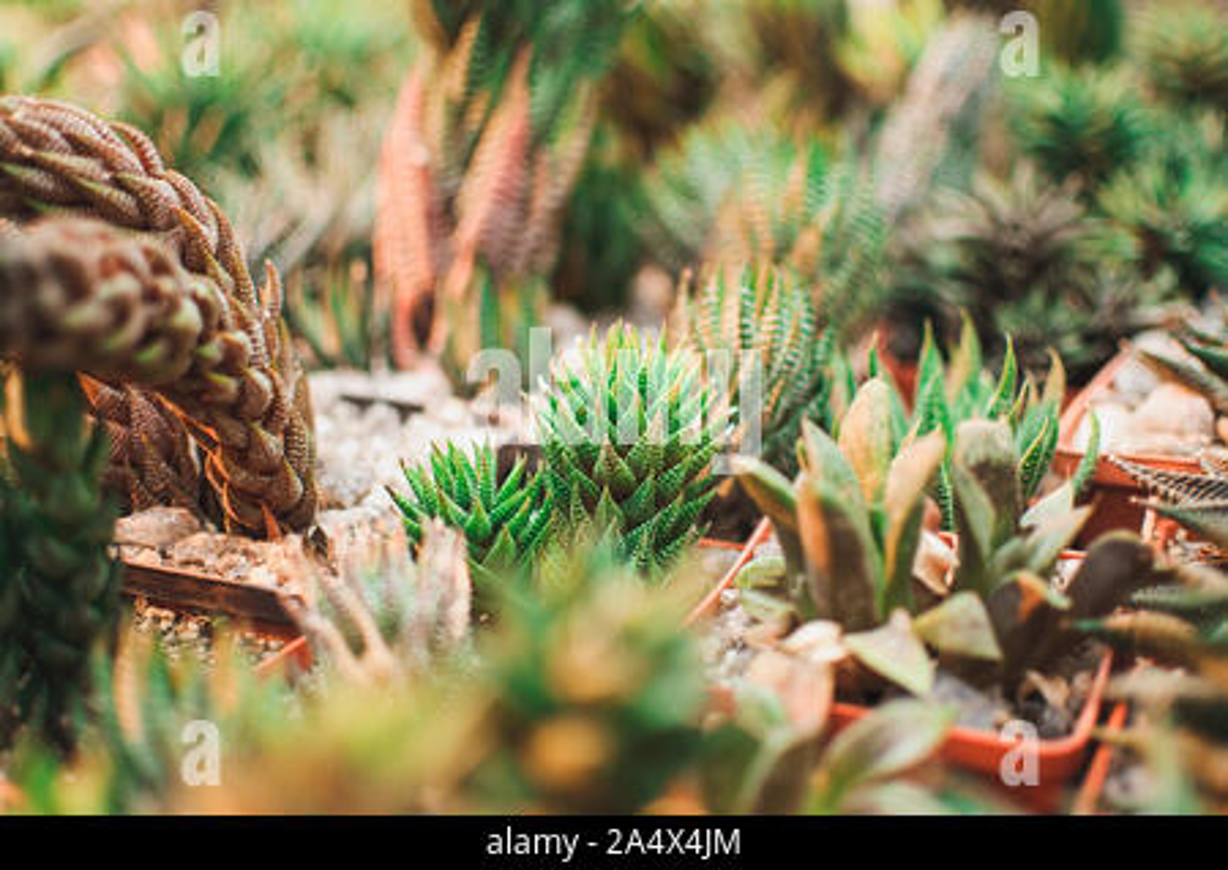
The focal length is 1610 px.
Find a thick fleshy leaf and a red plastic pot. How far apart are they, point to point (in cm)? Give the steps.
Thick fleshy leaf: at (907, 511), depth ≈ 31.6 cm
Red plastic pot: at (978, 743), depth ≈ 30.6 cm
Gap across the image ≈ 4.5 cm
Depth gap = 31.6 - 30.6 = 1.0 cm
Total distance = √(gap across the image² + depth gap²) = √(4.5² + 1.0²) = 4.6 cm
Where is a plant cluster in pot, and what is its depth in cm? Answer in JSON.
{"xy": [942, 587], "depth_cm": 33.6}
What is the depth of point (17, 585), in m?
0.32
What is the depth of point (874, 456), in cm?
34.6
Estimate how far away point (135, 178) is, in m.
0.34
